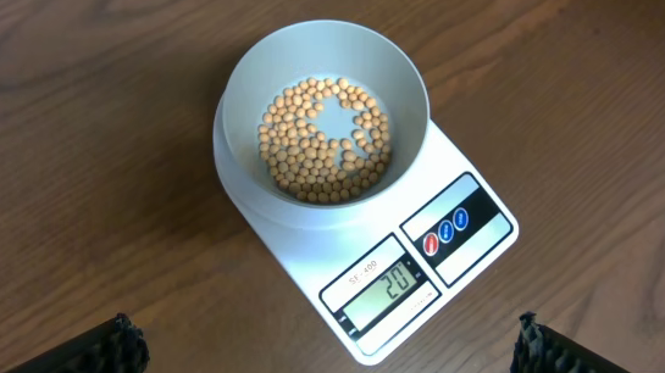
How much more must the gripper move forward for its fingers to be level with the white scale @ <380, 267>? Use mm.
Around 155 millimeters.
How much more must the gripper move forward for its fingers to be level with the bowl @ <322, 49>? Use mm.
Around 207 millimeters.
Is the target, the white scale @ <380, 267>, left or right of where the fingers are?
Right.
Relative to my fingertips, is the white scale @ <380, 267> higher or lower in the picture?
Higher.
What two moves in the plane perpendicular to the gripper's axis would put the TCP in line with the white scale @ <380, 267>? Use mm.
33 millimeters to the right, then 85 millimeters down.
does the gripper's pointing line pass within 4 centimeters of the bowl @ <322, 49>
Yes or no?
No.
